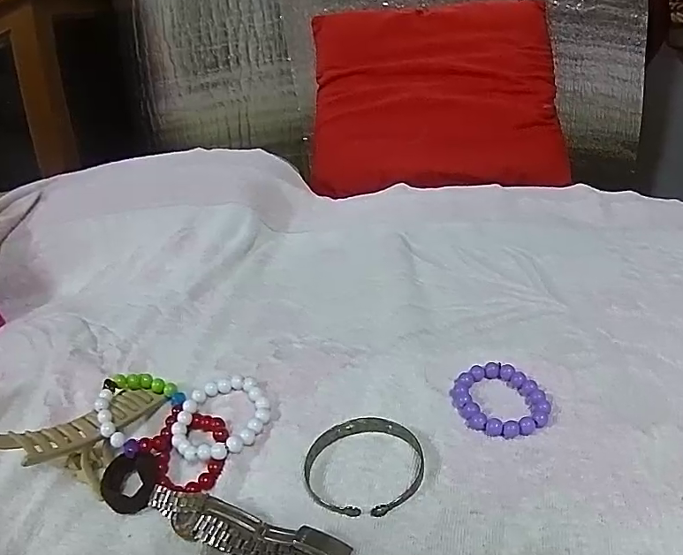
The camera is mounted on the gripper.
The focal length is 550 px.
Input: Distance of the beige hair clip located at [70, 446] from the lens in m? Roughly is fine. Use a full sentence.
Output: The depth of the beige hair clip located at [70, 446] is 0.28m.
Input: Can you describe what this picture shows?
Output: Several beaded bracelets, an open metal bangle, a metal watch, a beige hair clip and a dark ring-shaped band lie on a pale cloth, with a red cushion behind.
Input: Say the depth of the surface at [169, 446]. Answer in m. Roughly is fine. Use a full sentence.
Output: The surface at [169, 446] lies at roughly 0.30m from the camera.
Input: What depth would a depth sensor at the camera report for the red cushion located at [436, 97] in m? Roughly is fine. Use a full sentence.
Output: The red cushion located at [436, 97] is at a depth of 0.81m.
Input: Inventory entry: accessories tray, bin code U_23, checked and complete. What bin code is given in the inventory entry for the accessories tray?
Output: U_23
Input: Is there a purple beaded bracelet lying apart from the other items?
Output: Yes, on the right.
Input: From the camera, how far is the surface at [113, 287] in m? Roughly is fine. Use a full sentence.
Output: The estimated depth of the surface at [113, 287] from the camera is 0.56m.
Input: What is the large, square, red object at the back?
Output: A cushion.
